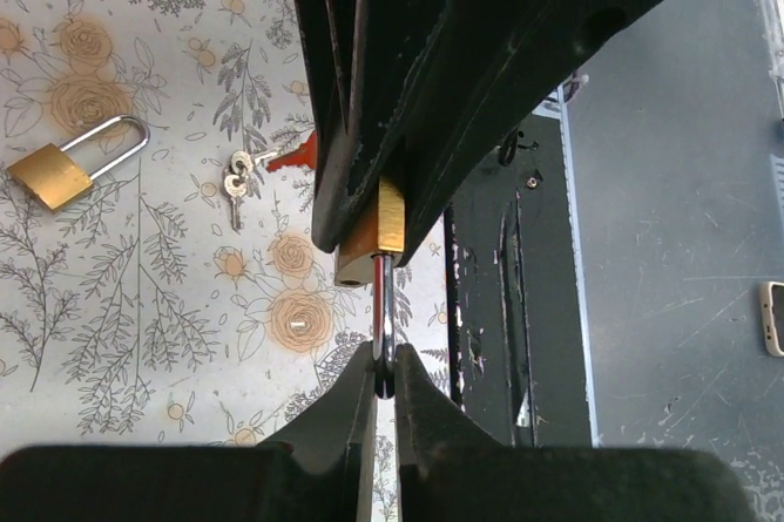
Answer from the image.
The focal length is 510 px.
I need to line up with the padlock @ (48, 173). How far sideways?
17.8cm left

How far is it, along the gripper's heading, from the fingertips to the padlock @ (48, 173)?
13.0cm

